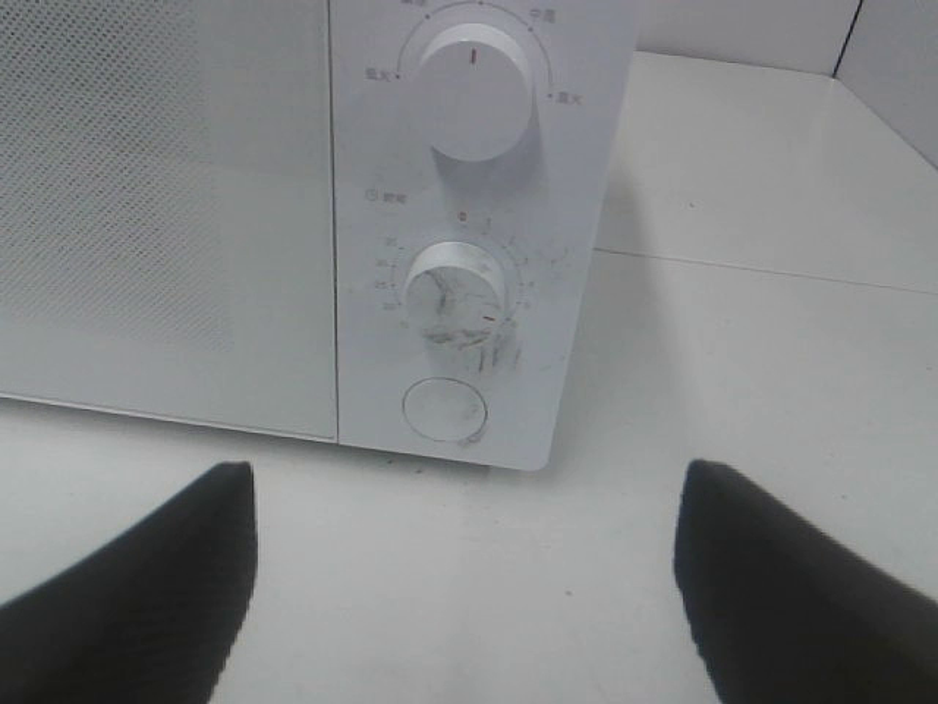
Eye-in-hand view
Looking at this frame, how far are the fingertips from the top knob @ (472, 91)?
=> approx. 13.9 cm
